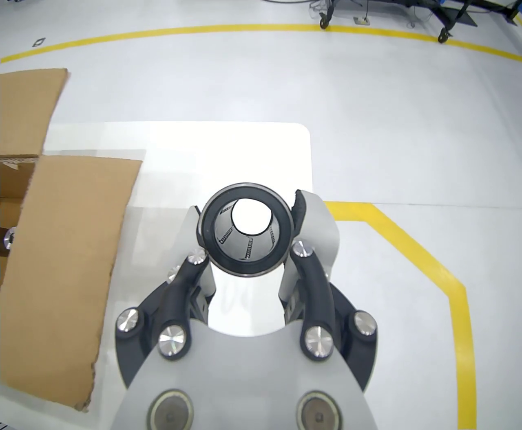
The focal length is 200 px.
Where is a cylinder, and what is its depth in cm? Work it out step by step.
Pixel: (238, 253)
Edges: (197, 230), (293, 230)
Apparent size = 293 - 197 = 96 px
True size: about 4.7 cm
Depth = focal length * true size / apparent size = 200 * 4.7 / 96 = 9.8 cm
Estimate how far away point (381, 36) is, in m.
1.336
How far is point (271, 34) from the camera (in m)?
1.397
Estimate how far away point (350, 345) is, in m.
0.062
